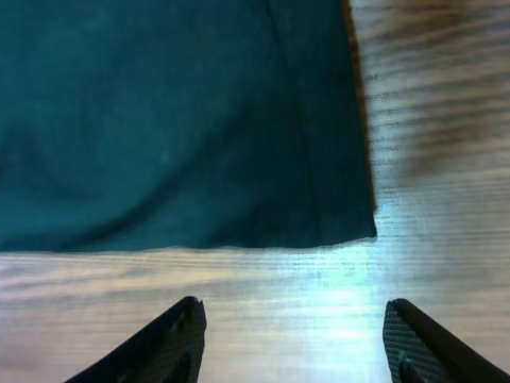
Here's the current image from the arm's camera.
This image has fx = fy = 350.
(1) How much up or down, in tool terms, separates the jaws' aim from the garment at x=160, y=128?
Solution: up by 4cm
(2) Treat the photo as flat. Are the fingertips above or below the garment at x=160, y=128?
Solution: below
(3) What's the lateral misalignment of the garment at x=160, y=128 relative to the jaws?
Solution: left by 4cm
